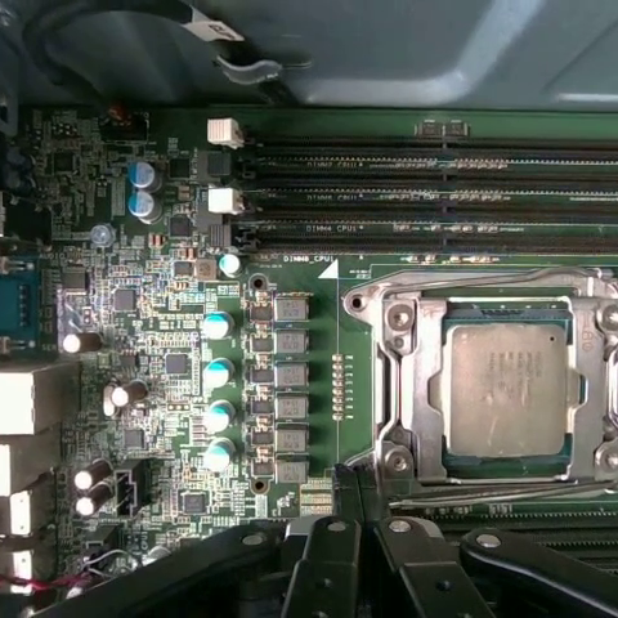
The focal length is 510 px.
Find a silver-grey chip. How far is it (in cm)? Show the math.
Position in the image: (290, 374)
Edges: (274, 375), (307, 375)
Span in the image = 307 − 274 = 33 px
Actual span ≈ 1.0 cm
Depth = focal length × actual span / span in the image = 510 × 1.0 / 33 = 15.5 cm
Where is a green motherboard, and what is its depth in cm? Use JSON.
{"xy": [142, 283], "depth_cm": 16.7}
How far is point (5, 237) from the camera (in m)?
0.143
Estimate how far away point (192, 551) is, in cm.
9.7
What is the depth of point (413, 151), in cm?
16.5
